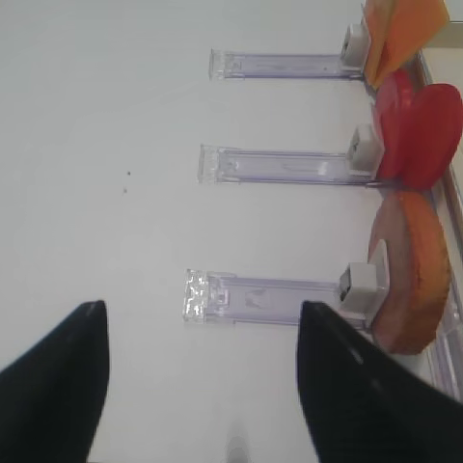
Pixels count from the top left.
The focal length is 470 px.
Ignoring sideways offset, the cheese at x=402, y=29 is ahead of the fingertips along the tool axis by 35.3 cm.
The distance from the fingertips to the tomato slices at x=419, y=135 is 27.2 cm.
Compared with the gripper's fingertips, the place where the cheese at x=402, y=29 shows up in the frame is higher.
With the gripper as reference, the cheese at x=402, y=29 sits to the right.
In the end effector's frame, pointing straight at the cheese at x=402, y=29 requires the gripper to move up.
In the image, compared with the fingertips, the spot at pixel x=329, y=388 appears lower.
